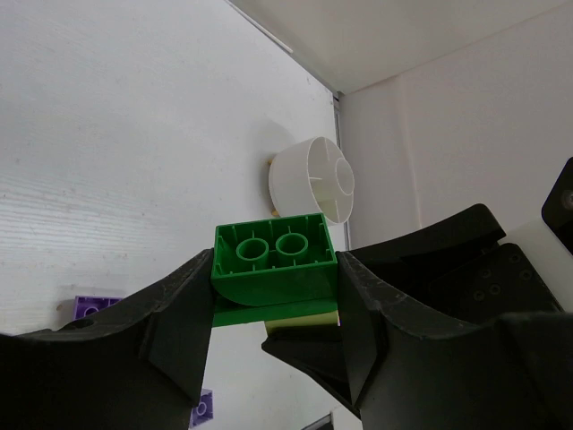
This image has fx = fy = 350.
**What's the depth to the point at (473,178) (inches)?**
28.7

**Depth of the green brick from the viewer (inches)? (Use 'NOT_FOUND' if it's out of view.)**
5.7

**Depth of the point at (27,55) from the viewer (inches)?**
13.0

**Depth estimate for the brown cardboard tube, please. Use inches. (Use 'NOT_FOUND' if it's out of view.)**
NOT_FOUND

